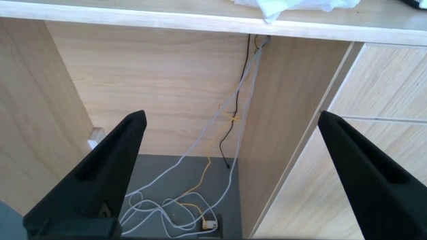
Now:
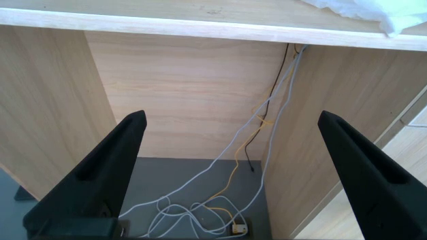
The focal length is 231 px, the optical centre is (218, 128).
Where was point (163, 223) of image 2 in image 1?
[134, 218]
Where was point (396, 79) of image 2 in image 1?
[318, 71]
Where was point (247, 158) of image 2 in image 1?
[222, 155]
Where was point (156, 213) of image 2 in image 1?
[128, 208]
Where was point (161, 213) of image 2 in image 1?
[133, 208]
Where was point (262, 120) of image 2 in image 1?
[231, 116]
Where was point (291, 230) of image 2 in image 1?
[253, 225]
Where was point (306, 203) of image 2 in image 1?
[263, 198]
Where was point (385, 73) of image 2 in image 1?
[311, 66]
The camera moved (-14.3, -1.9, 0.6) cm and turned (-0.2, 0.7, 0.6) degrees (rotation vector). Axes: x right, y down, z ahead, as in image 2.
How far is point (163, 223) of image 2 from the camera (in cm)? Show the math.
In image 1: (134, 218)
Lens distortion: small
Without the rotation = (134, 218) rotated by (0.2, -0.7, -0.6) degrees = (132, 218)
Parallax in x = 132 − 163 = -31 px
Pixels from centre = 132 − 218 = -86 px
Depth = (focal length × move right − pixels from centre × move ahead) / parallax = (231 × (-14.3) − (-86) × 0.6) / (-31) = (-3303.3 − (-51.6)) / (-31) = -3251.7 / (-31) = 104.9 cm
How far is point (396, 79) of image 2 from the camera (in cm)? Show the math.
In image 1: (318, 71)
Lens distortion: small
Without the rotation = (318, 71) rotated by (0.2, -0.7, -0.6) degrees = (314, 69)
Parallax in x = 314 − 396 = -82 px
Pixels from centre = 314 − 218 = 96 px
Depth = (focal length × move right − pixels from centre × move ahead) / parallax = (231 × (-14.3) − 96 × 0.6) / (-82) = (-3303.3 − 57.6) / (-82) = -3360.9 / (-82) = 41.0 cm
